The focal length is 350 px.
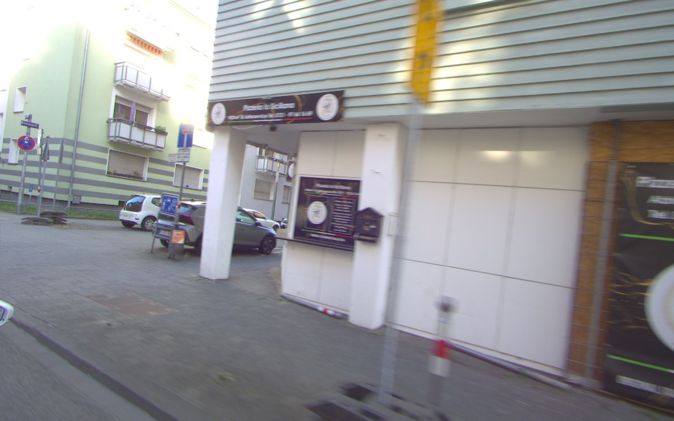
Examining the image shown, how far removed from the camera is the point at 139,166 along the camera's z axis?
19663mm

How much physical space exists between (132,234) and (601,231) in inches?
553

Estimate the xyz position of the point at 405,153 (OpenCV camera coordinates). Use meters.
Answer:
(1.02, -0.98, 5.30)

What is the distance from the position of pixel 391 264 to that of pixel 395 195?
1.02m

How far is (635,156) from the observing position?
154 inches

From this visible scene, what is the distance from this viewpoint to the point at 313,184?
241 inches

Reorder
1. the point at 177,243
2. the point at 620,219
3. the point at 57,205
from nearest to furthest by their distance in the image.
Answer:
the point at 620,219
the point at 177,243
the point at 57,205

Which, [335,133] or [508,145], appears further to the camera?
[335,133]

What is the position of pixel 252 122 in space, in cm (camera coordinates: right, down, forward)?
(-150, -165, 607)

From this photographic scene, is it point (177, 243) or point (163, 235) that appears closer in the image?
point (177, 243)

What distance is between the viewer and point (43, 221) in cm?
1195

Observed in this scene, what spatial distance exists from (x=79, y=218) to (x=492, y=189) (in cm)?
1741

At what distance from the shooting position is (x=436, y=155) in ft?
16.2

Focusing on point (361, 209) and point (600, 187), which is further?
point (361, 209)

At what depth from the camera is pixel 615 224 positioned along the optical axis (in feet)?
13.0

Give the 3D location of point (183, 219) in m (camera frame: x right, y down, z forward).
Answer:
(-4.14, -0.02, 9.24)

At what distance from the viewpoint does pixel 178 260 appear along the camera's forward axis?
8665 millimetres

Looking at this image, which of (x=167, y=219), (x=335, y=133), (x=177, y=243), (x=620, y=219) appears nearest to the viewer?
(x=620, y=219)

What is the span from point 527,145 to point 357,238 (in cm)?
258

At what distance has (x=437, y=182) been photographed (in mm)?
5100

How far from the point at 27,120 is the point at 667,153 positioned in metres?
24.9

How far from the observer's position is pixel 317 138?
6.15 meters

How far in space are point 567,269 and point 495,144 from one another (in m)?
1.78
